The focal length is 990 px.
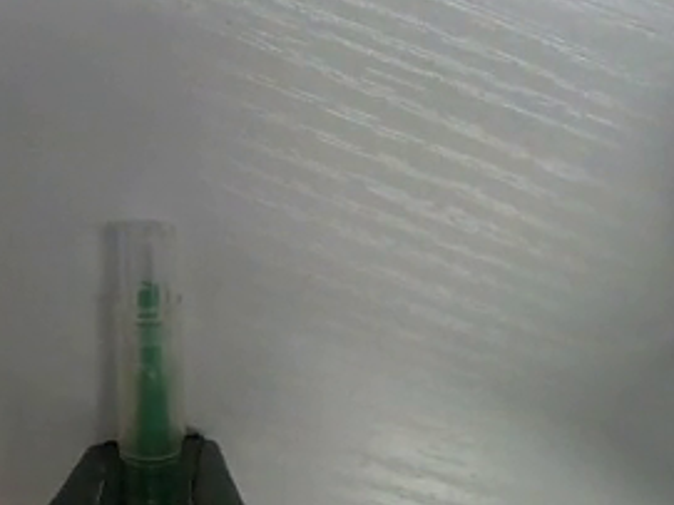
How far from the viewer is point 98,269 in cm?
13.7

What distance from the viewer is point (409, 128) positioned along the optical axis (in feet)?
0.455

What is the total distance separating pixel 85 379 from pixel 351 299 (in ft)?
0.133

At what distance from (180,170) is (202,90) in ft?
0.036

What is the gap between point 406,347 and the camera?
0.147 meters

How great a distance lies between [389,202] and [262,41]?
0.093 feet

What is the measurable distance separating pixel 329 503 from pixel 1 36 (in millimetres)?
84

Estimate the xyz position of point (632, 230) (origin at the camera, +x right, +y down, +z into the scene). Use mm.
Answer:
(41, -3, 147)

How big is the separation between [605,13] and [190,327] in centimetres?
7.0

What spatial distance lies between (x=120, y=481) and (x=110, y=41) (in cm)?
5.8

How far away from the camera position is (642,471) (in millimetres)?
159

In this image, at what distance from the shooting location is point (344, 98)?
13.6 centimetres

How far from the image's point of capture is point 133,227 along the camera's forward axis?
0.136 metres

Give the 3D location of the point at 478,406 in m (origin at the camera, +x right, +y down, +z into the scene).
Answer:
(0.021, 0.023, 0.152)

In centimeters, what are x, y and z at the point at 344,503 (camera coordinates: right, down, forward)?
(0.1, 3.9, 15.3)

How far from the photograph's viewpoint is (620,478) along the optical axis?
0.159 meters

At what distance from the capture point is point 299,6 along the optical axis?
0.132 metres

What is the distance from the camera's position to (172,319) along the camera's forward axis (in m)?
0.140
